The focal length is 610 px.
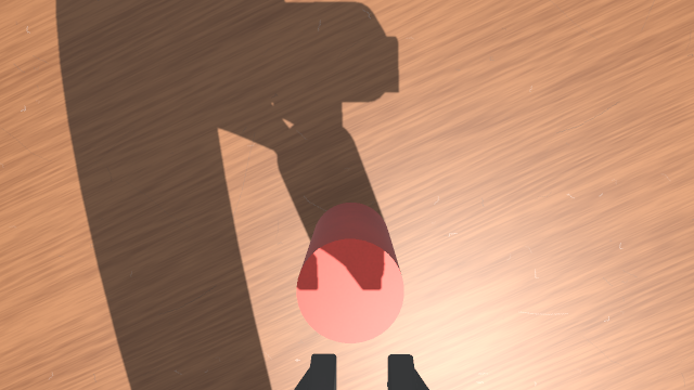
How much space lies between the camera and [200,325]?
0.279m

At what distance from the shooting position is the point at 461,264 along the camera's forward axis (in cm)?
27.4

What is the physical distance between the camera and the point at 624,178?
0.880ft

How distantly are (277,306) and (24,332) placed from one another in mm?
117

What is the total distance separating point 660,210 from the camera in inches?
10.62

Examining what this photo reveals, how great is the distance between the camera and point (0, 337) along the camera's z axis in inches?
11.05

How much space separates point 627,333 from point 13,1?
307 mm

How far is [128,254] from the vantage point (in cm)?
27.5

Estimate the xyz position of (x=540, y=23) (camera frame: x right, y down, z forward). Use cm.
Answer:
(8.2, -7.3, 26.0)

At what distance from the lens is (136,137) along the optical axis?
26.8 cm

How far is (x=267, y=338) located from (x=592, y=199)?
0.519 ft

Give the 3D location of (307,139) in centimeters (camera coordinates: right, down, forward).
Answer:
(-1.7, -2.4, 26.7)

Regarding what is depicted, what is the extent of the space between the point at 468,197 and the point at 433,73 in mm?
57

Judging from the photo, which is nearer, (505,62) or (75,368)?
(505,62)

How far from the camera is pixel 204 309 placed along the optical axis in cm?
27.8
